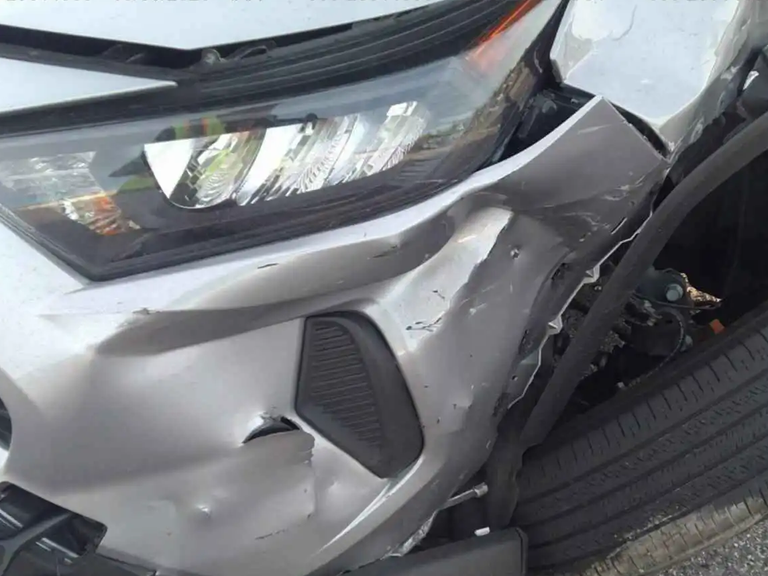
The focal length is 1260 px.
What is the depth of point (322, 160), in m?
1.094
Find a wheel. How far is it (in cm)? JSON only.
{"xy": [720, 431], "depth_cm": 147.5}
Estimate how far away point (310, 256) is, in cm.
106.9
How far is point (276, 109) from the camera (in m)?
1.086
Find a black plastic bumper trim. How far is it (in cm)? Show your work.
Pixel: (357, 394)
Endpoints: (315, 316), (399, 472)
Span in pixels = sqrt((399 - 315)^2 + (472 - 316)^2) = 177 px
Physical span ≈ 16.0 cm
Depth = focal length * physical span / span in pixels = 1260 * 16.0 / 177 = 113.9 cm
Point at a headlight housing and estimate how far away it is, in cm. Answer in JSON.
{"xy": [270, 146], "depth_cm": 108.7}
